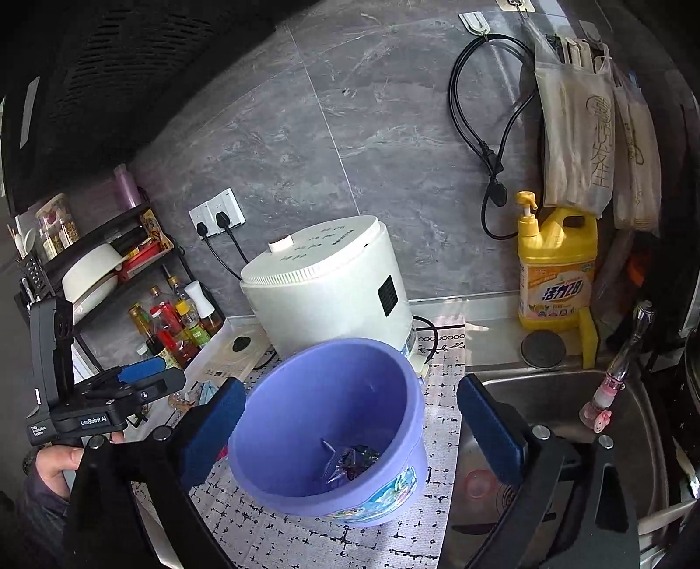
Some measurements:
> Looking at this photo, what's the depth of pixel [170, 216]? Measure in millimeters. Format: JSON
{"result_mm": 616}
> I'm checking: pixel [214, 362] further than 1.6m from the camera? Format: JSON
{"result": false}
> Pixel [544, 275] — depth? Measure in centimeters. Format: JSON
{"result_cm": 32.8}
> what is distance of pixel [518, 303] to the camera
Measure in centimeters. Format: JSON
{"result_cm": 43.4}
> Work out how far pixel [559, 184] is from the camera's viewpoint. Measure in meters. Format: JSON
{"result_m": 0.258}
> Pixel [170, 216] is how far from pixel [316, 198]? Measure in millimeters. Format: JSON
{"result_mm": 477}
